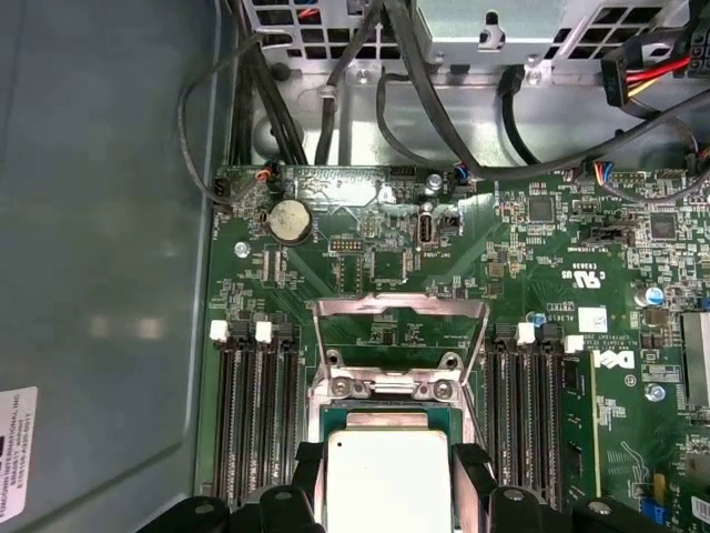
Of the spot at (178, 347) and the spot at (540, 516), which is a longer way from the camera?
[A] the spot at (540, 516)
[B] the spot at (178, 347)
[B] the spot at (178, 347)
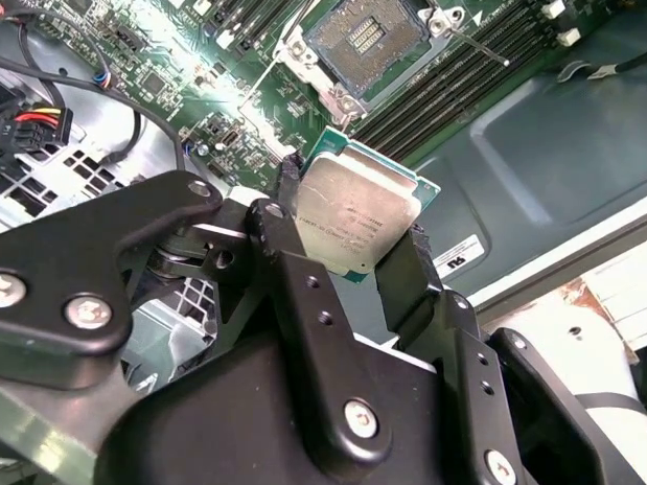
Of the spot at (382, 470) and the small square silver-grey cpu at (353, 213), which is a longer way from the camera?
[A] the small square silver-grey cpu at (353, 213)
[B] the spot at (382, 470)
[A] the small square silver-grey cpu at (353, 213)
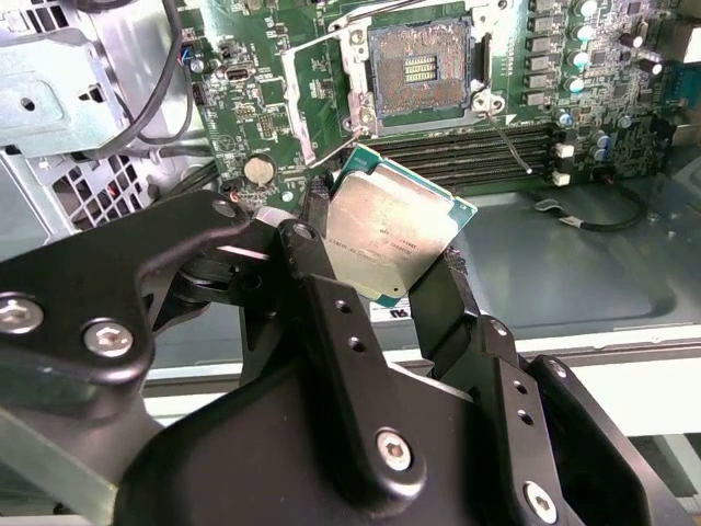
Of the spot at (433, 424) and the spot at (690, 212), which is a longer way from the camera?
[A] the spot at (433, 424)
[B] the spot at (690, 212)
[B] the spot at (690, 212)
